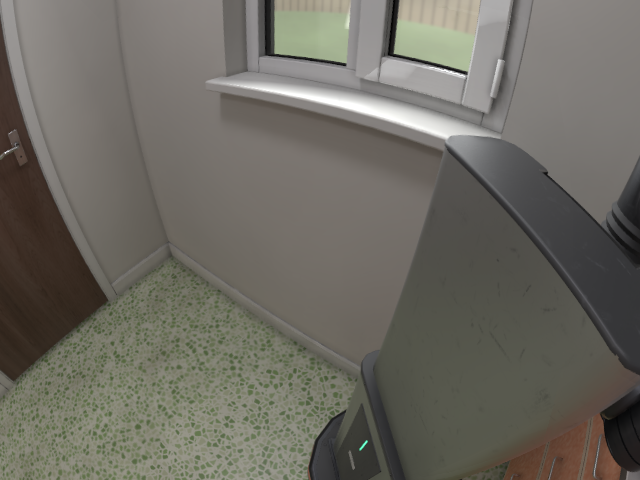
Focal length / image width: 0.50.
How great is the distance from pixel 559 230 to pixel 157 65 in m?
1.289

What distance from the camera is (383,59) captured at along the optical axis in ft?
2.053

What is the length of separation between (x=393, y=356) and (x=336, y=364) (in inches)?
42.06

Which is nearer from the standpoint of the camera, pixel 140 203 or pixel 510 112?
pixel 510 112

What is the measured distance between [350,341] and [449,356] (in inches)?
39.82

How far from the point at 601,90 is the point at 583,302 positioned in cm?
50.7

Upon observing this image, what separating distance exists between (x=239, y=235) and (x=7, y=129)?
1.090 metres

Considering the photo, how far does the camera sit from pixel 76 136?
1.068 m

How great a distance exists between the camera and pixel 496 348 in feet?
0.604

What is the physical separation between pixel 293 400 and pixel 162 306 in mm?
862

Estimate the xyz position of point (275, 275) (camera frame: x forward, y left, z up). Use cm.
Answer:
(126.0, 17.6, -14.0)

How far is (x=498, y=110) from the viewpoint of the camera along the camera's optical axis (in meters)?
0.563

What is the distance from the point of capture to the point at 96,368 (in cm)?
123.7

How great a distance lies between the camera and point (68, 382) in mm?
1147

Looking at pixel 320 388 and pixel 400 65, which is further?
pixel 320 388

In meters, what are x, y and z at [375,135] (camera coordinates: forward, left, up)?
(0.682, -0.123, 0.231)

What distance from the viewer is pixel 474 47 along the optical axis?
0.501 meters

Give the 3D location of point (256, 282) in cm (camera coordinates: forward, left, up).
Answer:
(139.1, 27.9, -18.7)

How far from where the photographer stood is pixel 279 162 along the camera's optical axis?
0.902 meters

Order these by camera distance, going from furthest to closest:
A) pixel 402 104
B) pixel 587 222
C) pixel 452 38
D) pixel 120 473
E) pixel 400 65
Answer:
1. pixel 452 38
2. pixel 120 473
3. pixel 402 104
4. pixel 400 65
5. pixel 587 222

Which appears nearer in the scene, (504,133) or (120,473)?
(504,133)

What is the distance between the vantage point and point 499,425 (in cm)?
17.4

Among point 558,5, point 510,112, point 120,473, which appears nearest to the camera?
point 558,5
